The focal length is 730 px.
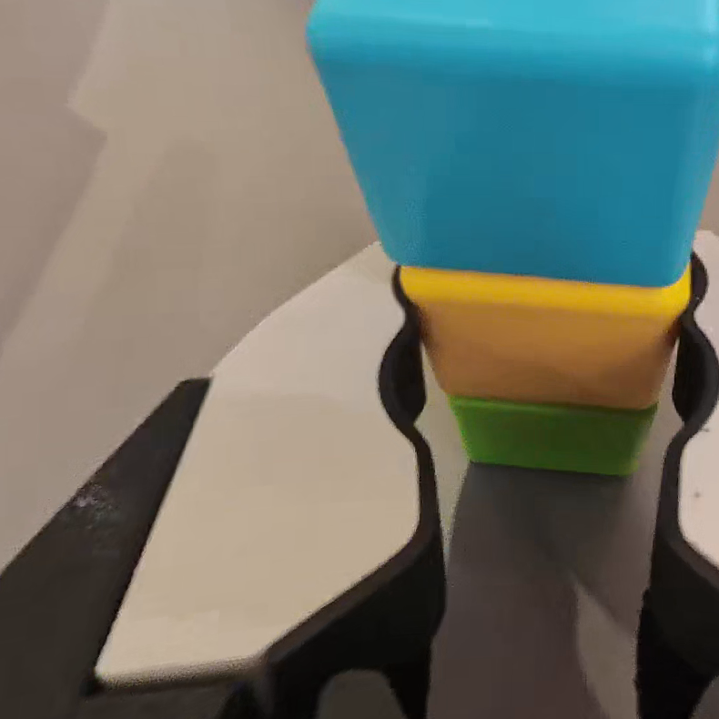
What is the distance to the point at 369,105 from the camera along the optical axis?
0.076 m

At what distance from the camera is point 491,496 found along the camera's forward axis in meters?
0.172

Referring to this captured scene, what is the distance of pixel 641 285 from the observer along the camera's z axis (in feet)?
0.301

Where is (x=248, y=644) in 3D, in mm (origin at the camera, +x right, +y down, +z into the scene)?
(-8, 24, 70)

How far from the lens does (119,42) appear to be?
0.890 feet

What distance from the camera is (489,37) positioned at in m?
0.065

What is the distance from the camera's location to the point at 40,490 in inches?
7.92

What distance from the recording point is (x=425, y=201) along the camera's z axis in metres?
0.088

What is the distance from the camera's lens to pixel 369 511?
0.257 feet

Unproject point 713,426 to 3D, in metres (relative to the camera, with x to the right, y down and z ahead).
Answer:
(0.041, 0.008, 0.077)

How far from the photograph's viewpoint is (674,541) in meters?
0.068
